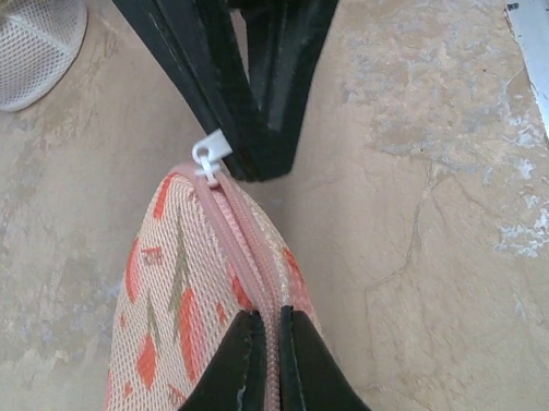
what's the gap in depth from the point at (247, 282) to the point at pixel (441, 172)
0.117 m
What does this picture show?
A dark gripper is at a pale mesh bag with a reddish-orange floral pattern and a zipper, above a worn beige surface.
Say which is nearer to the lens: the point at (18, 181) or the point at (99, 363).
the point at (99, 363)
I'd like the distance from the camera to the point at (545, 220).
0.194 m
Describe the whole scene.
A pale mesh bag printed with reddish-orange flowers stands out against a worn, beige surface with cracks and whitish patches. Black gripper fingers reach in from the bottom edge, and a larger black part comes down from the top near the bag's white zipper pull. Part of a white mesh item shows in the upper left corner.
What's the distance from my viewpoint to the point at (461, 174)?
0.218 m
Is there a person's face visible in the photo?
No, there isn't.
